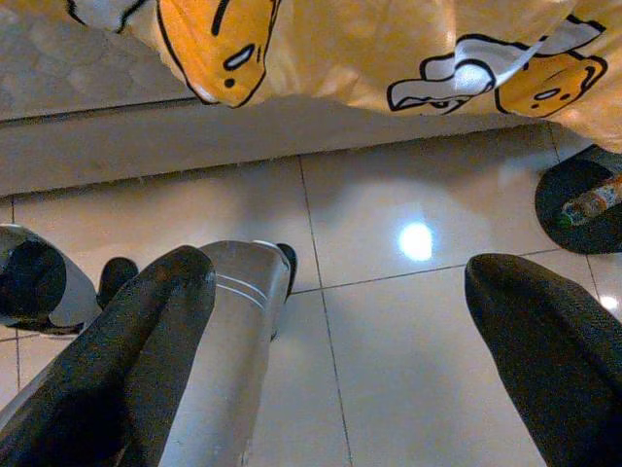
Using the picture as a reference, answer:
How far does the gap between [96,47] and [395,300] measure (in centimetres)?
57.8

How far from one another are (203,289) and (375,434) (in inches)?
27.00

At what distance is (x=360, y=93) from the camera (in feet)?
1.49

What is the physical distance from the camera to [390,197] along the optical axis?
2.410 feet

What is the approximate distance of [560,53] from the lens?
478 mm

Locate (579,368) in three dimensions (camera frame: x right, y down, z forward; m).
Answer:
(0.043, 0.023, 0.063)

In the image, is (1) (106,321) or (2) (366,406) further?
(2) (366,406)

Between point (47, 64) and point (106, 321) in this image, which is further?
point (47, 64)

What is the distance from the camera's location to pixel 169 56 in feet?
0.92

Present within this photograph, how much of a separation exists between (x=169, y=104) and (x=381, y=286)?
0.46 m

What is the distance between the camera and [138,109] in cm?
49.0

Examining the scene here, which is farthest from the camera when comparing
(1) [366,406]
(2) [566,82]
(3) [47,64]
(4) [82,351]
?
(1) [366,406]

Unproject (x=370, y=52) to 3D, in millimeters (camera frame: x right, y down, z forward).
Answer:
(60, -179, 397)

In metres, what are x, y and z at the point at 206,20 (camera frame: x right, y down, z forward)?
(-0.068, -0.135, 0.254)

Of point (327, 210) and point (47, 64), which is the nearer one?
point (47, 64)

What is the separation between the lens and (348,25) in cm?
36.7

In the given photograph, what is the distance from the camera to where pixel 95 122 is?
0.50m

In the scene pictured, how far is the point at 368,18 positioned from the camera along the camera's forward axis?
0.36 meters

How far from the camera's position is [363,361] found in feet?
2.26

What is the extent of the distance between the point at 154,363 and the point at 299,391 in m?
0.66

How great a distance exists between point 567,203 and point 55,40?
82.6cm

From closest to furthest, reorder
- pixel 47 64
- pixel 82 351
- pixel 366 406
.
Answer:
pixel 82 351 → pixel 47 64 → pixel 366 406

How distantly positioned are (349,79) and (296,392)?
0.52m
